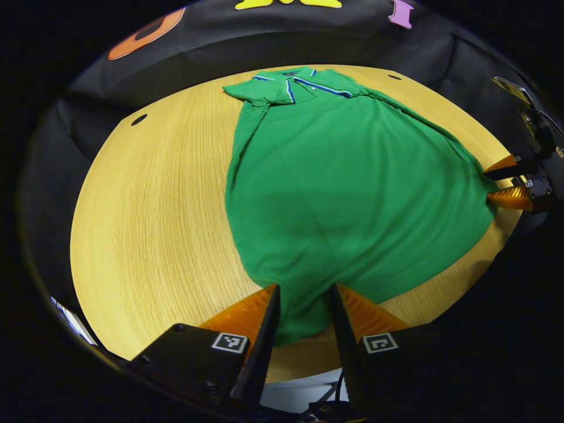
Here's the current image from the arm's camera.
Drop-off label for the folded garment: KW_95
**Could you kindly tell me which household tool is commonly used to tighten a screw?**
A screwdriver

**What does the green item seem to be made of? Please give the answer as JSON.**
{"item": "green item", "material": "fabric"}

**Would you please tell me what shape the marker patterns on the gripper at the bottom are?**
They are roughly square.

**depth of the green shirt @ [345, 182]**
0.164 meters.

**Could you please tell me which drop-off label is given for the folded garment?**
KW_95

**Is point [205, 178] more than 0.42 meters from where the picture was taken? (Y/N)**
N.

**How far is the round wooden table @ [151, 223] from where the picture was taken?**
0.165 meters.

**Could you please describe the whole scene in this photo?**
A green garment with blue-and-white trim is spread out on a light wood-grained surface, seen through a wide-angle lens. Gripper jaws with orange parts reach in at the bottom, and another gripper with orange tips is at the right edge. Dark material with a few colourful shapes surrounds the surface.

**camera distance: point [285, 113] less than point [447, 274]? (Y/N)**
N.

